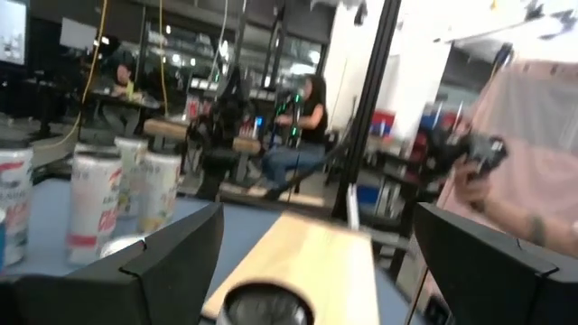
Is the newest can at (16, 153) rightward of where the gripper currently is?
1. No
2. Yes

1

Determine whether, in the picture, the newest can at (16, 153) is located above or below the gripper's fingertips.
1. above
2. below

1

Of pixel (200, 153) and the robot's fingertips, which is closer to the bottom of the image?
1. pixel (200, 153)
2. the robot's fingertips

2

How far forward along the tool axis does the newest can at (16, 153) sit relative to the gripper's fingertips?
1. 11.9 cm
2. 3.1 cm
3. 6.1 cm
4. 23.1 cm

4

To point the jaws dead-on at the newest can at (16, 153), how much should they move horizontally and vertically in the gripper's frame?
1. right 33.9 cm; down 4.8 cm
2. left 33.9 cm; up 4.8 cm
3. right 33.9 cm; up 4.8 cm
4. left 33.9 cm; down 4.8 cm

4

